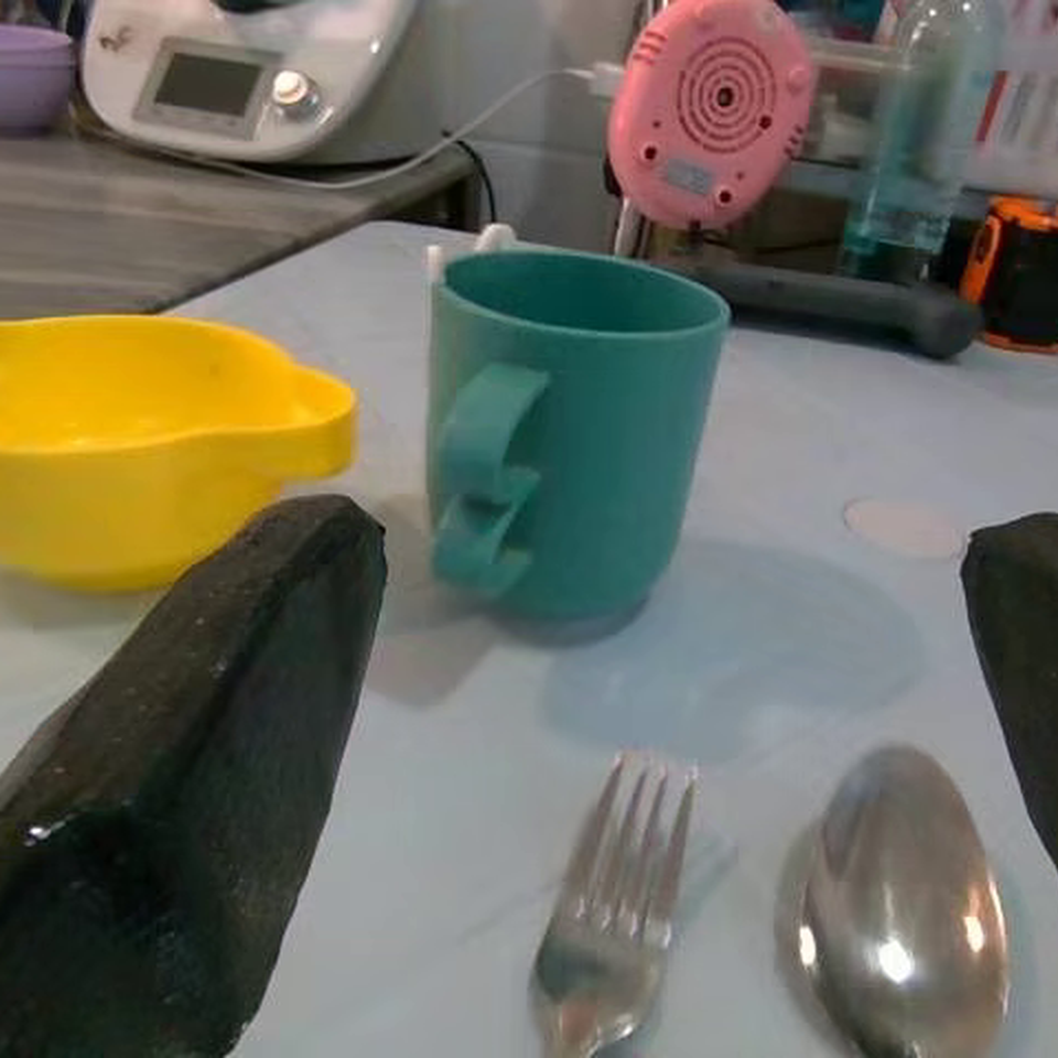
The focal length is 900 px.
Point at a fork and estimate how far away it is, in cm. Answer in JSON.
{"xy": [609, 929], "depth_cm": 17.1}
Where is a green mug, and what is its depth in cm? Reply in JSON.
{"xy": [567, 430], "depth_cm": 22.6}
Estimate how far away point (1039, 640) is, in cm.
8.5
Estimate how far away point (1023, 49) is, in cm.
60.0
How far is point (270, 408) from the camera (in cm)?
30.7
